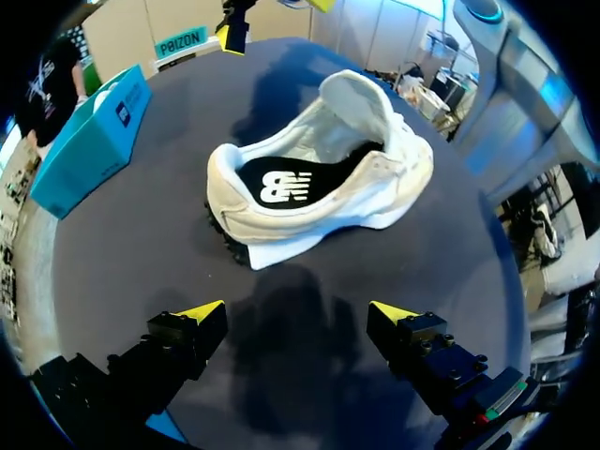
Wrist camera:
Question: Which object has the greater depth, the insole at pixel x=280, y=183 or pixel x=343, y=89? Answer in a sentence.
Answer: The insole at pixel x=280, y=183 is further.

Question: What's the straight distance from pixel x=412, y=151 over to the insole at pixel x=280, y=183? Tell me briefly.
Answer: About 0.149 m.

Question: Range to the tongue at pixel x=352, y=98? Tell me briefly.
Answer: Estimated at 0.123 m.

